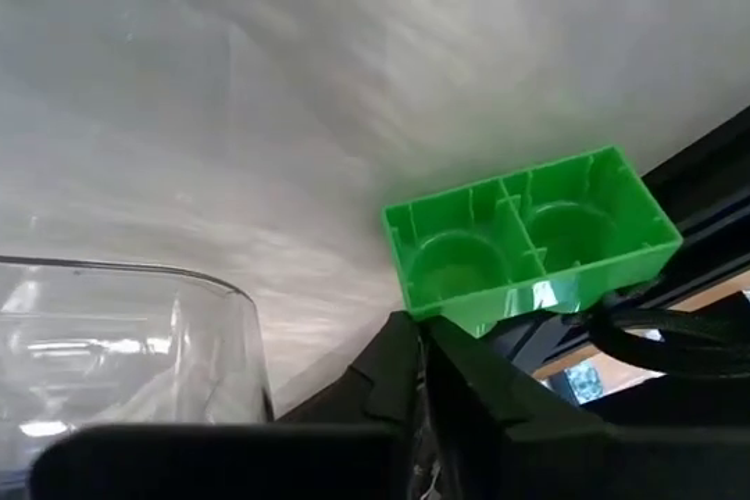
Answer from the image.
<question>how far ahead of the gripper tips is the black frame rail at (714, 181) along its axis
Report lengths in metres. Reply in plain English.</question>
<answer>To be level with the black frame rail at (714, 181), the gripper must still advance 0.015 m.</answer>
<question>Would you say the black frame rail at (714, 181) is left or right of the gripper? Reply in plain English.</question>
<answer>Relative to the end effector, the black frame rail at (714, 181) falls on the right.</answer>
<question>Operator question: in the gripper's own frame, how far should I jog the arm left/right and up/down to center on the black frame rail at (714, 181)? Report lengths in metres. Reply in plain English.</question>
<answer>To center the black frame rail at (714, 181) on the tool axis, the gripper moves 0.074 m right and 0.033 m up.</answer>
